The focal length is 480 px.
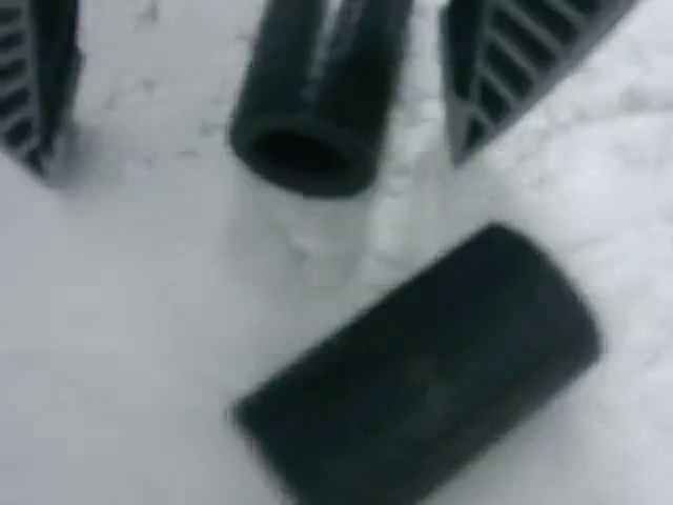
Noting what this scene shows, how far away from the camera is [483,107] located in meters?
0.079

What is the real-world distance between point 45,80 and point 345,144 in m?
0.055

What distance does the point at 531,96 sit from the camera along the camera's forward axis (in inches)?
2.80

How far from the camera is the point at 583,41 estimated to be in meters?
0.060

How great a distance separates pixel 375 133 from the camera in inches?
3.75

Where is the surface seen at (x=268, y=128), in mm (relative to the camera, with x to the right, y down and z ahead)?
(-12, -23, 94)

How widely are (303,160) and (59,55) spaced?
0.164 ft

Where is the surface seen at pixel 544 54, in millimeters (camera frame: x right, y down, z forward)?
(30, -26, 66)

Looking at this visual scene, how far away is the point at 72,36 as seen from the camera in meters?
0.087

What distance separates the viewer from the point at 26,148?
0.095 m

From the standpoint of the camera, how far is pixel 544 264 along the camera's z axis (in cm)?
10.3

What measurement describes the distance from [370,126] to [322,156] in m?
0.016

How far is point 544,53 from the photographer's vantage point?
0.217 feet

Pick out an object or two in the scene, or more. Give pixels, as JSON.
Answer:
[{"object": "sleeve", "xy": [310, 94]}]
